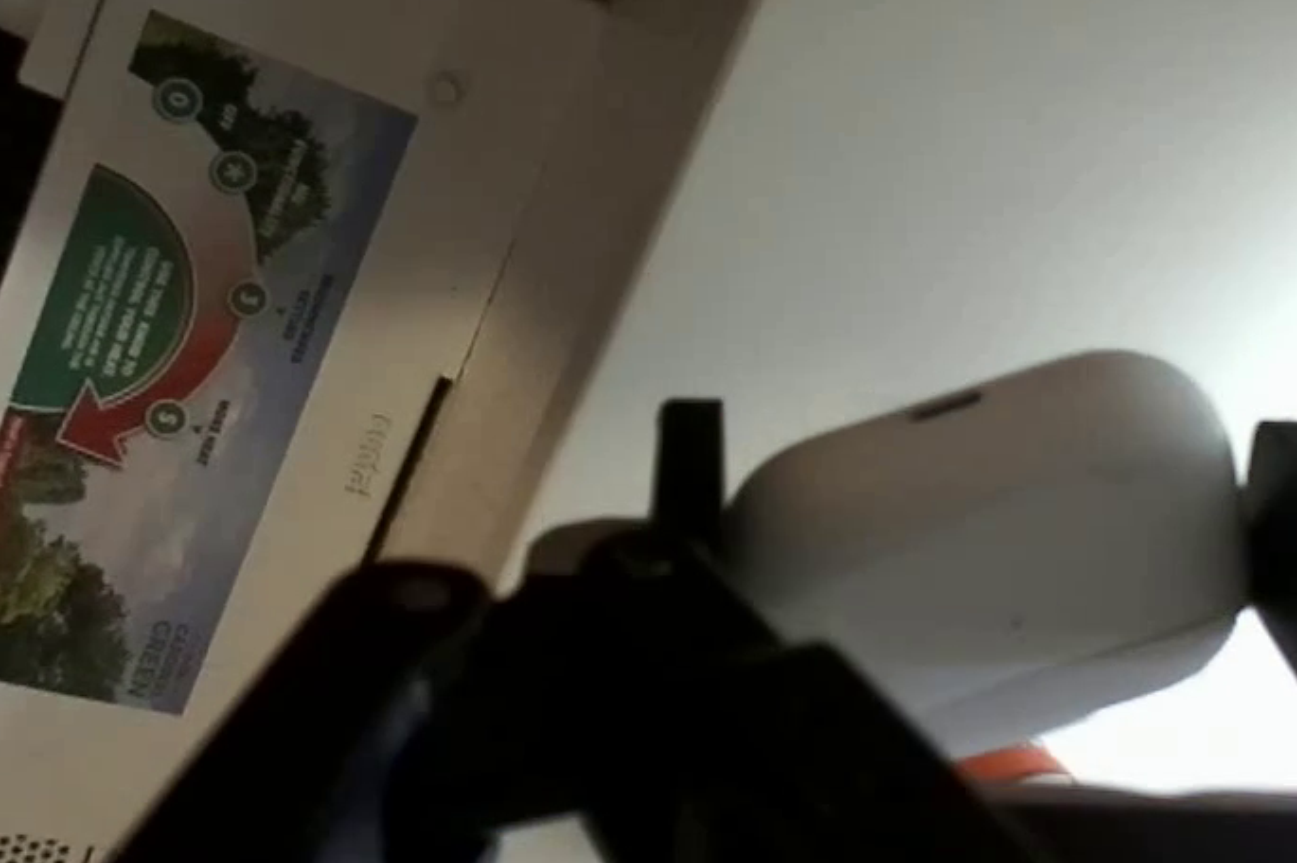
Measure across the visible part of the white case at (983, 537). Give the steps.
Actual span ≈ 4.1 cm
Opposite edges: (939, 396), (1046, 732)
Span in the image = sqrt((1046 - 939)^2 + (732 - 396)^2) = 353 px
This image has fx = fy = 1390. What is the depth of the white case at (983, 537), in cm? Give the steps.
Depth = focal length * actual span / span in the image = 1390 * 4.1 / 353 = 16.1 cm
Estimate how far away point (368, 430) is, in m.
0.43
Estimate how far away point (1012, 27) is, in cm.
26.4
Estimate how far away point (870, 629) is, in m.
0.15
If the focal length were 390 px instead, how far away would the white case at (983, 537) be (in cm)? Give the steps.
Depth = focal length * actual span / span in the image = 390 * 4.1 / 353 = 4.5 cm
